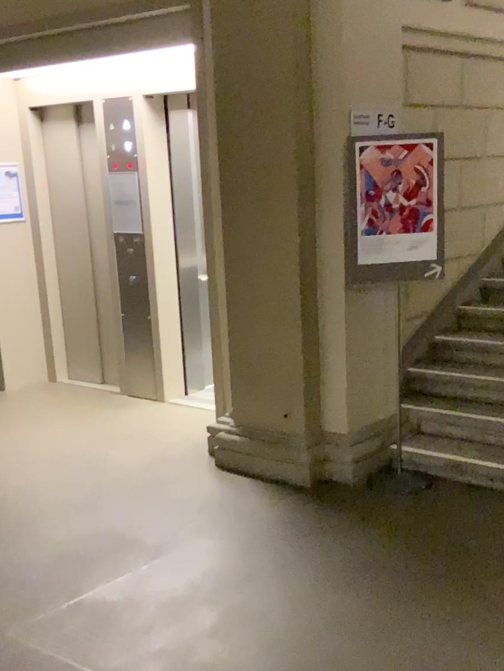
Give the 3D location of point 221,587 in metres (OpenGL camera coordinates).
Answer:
(-0.13, -1.05, -3.79)

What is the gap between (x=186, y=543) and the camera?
14.0ft

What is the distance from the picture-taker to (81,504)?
15.8 ft

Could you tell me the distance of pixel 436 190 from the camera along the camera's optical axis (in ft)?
15.7

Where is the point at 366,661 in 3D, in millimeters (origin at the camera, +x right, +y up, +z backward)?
(394, -1131, -3130)

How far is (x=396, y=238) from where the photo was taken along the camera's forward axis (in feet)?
15.4

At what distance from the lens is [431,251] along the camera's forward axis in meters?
4.78

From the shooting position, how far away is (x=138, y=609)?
3.62 metres

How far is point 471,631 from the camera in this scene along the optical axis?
330 centimetres

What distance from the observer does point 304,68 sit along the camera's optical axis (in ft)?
15.5

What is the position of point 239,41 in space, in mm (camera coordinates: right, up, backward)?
(-63, 1510, -4898)

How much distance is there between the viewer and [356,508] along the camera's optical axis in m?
4.60
